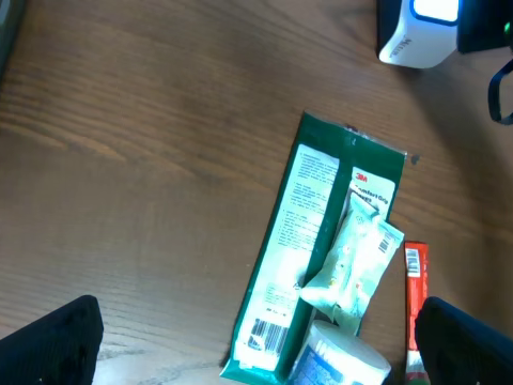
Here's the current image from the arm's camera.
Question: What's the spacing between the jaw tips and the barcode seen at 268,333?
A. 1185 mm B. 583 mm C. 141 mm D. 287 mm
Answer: D

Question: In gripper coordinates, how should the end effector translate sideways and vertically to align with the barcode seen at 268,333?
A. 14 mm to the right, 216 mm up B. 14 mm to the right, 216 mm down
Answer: B

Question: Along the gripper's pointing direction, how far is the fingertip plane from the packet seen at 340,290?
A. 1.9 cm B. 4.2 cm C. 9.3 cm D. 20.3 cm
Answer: D

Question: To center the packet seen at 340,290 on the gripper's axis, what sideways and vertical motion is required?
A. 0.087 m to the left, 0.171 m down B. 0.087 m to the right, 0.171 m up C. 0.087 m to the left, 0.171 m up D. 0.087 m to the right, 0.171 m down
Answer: D

